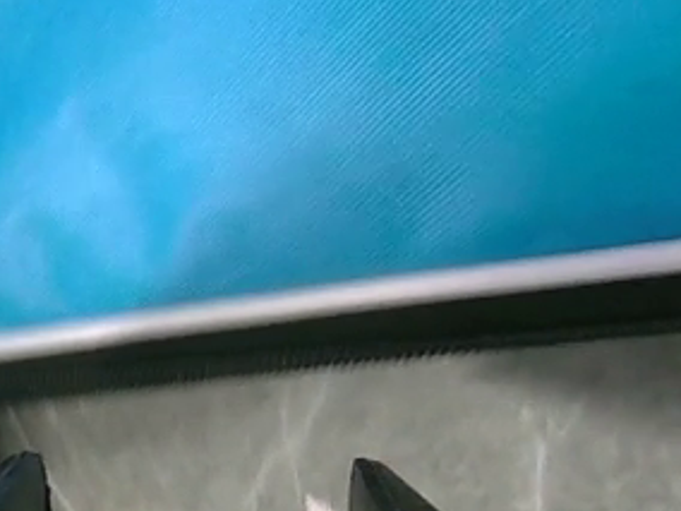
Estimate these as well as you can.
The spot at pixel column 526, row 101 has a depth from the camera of 10.0 cm.
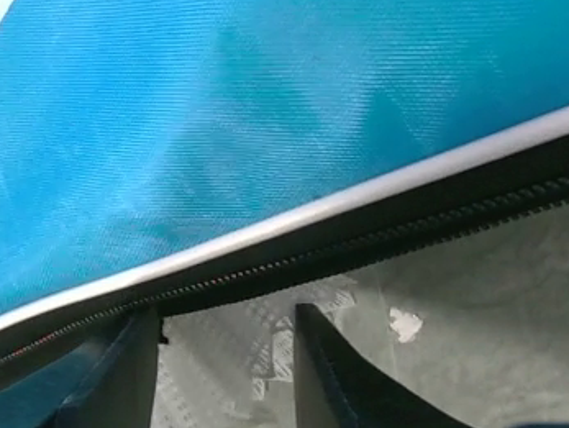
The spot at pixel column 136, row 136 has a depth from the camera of 10.3 cm.
